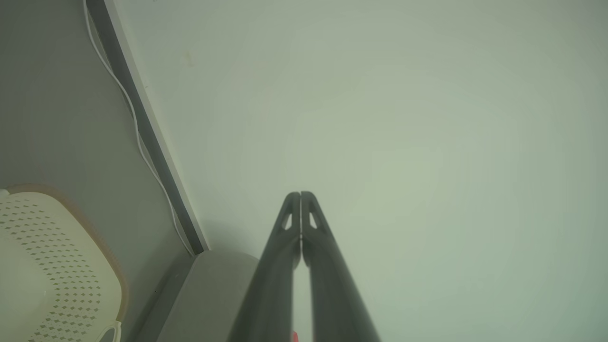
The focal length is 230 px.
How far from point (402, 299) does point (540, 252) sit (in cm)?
54.4

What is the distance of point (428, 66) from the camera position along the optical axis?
0.541 meters

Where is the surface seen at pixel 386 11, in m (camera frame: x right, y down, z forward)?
(0.176, -0.369, 0.491)

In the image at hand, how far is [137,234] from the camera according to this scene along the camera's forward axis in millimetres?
631

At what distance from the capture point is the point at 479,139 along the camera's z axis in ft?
2.041

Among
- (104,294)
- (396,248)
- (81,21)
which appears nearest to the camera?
(104,294)

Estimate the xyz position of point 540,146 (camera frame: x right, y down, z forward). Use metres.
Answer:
(0.653, -0.097, 0.616)

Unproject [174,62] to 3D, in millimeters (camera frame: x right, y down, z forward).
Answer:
(-332, -299, 569)

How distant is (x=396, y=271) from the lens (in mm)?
914

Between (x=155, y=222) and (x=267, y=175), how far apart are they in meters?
0.381

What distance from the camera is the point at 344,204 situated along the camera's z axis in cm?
77.2

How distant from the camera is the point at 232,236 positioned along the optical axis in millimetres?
880

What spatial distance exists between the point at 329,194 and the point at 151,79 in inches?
23.55

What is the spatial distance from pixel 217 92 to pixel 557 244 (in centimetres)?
123.0

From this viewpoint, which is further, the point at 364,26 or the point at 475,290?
the point at 475,290

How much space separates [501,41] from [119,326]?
963 millimetres

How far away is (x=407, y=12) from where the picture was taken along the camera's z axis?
489 millimetres

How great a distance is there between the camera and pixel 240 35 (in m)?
0.532

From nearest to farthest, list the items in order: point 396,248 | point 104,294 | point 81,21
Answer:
point 104,294 < point 81,21 < point 396,248

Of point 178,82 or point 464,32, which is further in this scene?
point 178,82

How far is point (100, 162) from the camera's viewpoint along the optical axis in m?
0.529

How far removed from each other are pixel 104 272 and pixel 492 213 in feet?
3.351
